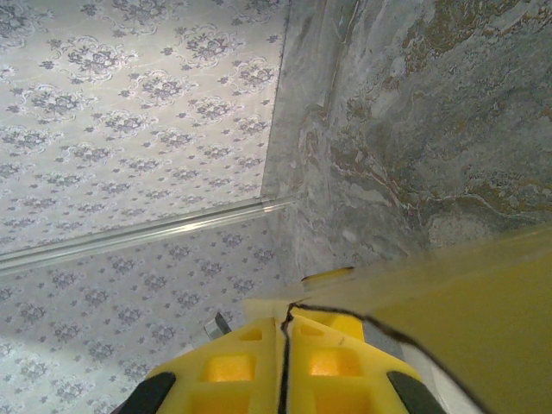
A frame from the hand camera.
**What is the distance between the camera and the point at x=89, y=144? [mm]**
501 mm

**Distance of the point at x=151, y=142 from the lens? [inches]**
21.3 in

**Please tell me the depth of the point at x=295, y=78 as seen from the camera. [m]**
0.417 m

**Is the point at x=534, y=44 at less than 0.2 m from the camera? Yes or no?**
Yes

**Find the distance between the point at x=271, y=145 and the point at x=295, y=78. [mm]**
206 mm

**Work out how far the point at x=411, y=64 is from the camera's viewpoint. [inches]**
8.3 in

